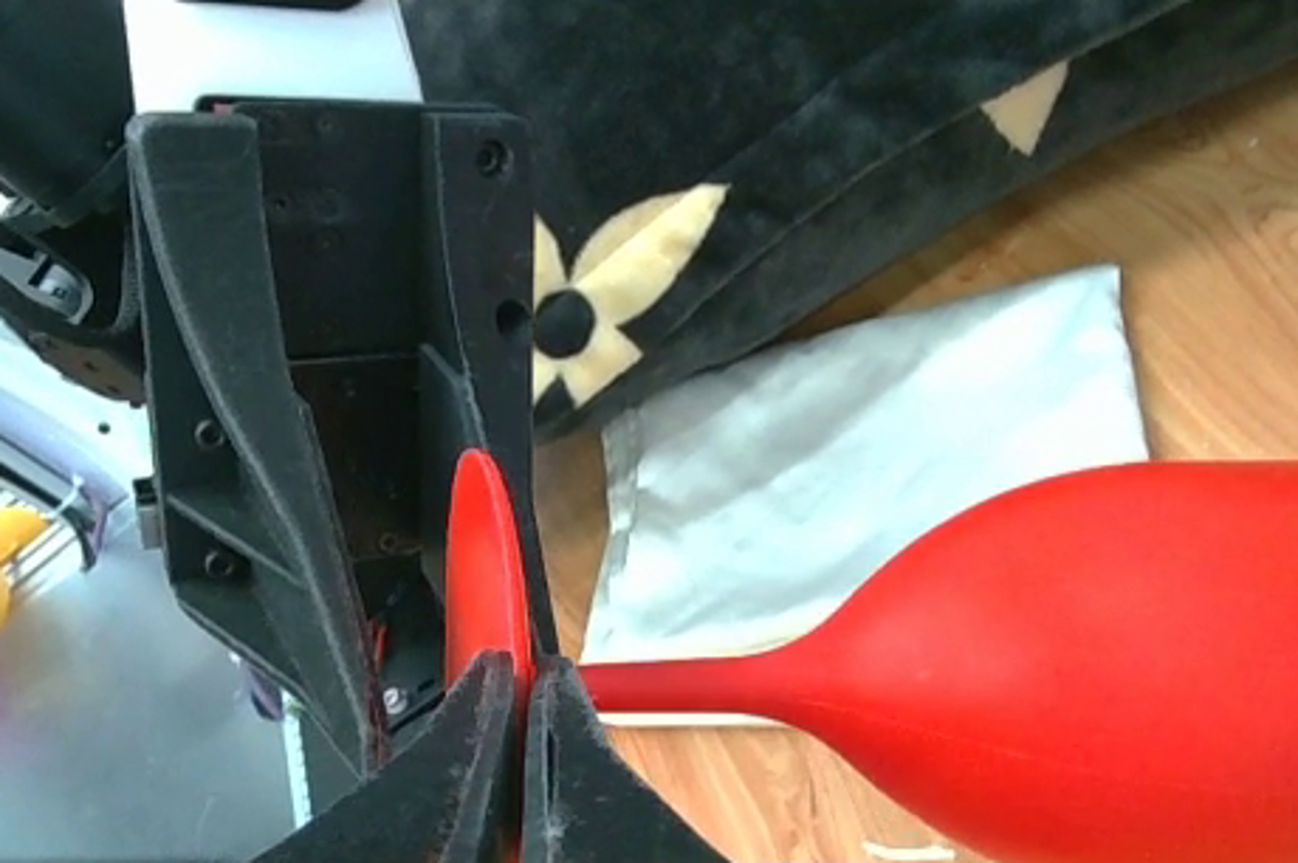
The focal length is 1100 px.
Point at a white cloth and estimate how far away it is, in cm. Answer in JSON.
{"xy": [785, 472], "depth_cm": 50.3}
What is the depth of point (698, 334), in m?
0.491
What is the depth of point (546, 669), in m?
0.137
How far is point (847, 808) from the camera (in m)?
0.418
